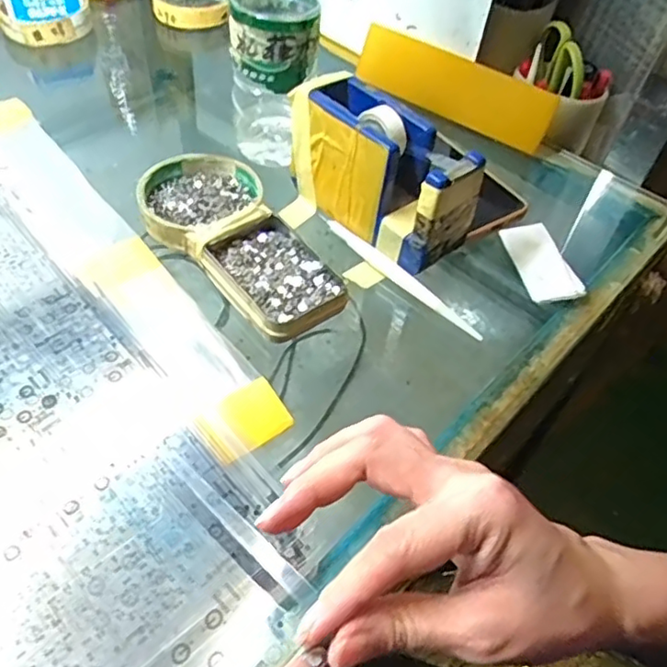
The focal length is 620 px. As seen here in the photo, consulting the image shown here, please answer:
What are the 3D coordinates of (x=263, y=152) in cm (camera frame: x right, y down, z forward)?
(-5.6, -14.5, 49.4)

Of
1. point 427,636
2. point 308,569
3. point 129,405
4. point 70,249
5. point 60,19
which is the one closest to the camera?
point 427,636

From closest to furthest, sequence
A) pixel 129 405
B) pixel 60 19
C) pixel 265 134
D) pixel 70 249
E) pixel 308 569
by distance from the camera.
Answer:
1. pixel 308 569
2. pixel 129 405
3. pixel 70 249
4. pixel 265 134
5. pixel 60 19

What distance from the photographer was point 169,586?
26.4 centimetres

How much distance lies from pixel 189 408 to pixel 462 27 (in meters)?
0.409

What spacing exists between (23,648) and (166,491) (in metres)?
0.082

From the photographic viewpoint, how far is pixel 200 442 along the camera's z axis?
1.007ft

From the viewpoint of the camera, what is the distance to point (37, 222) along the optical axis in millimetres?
402

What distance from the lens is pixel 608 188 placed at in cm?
50.9

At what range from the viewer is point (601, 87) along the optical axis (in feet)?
1.812

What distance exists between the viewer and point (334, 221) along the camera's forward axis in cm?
43.5

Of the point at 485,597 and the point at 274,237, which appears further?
the point at 274,237

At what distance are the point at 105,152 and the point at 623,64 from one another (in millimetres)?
584

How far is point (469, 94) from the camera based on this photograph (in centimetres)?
53.2

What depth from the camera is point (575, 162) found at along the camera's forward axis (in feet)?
1.734

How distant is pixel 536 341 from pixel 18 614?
314 millimetres

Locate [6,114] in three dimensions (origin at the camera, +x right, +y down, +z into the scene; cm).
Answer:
(-25.2, -16.9, 47.4)

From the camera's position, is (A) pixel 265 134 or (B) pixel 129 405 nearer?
(B) pixel 129 405

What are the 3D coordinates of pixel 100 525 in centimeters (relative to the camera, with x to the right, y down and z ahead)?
(-10.4, 8.6, 27.6)

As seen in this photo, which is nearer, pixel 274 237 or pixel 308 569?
pixel 308 569

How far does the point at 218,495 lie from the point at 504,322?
1.360 ft

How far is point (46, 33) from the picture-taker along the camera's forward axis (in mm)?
578

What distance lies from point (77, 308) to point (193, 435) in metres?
0.111
